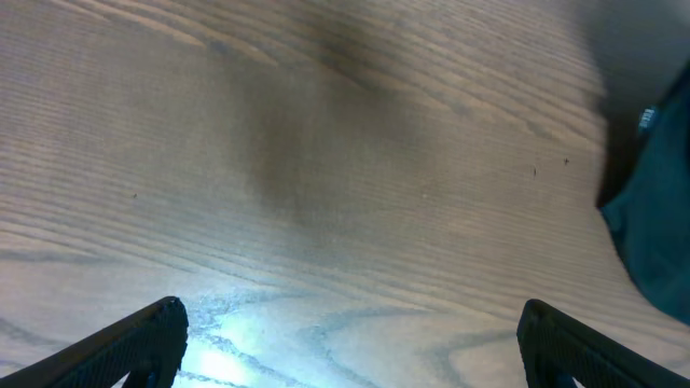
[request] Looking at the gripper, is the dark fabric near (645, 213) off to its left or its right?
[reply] Right.
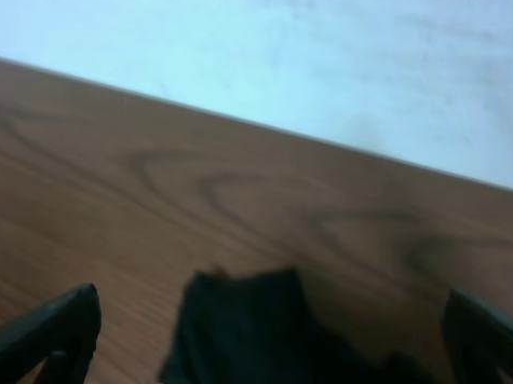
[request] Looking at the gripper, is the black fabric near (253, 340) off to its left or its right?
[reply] Left.
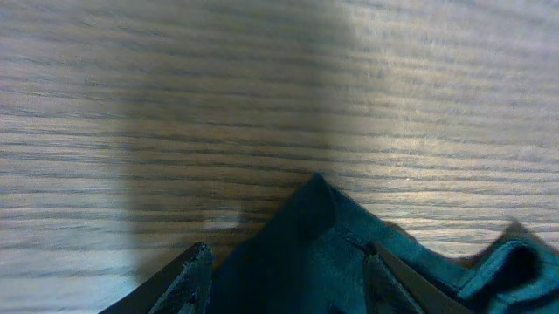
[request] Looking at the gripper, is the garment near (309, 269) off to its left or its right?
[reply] Right.
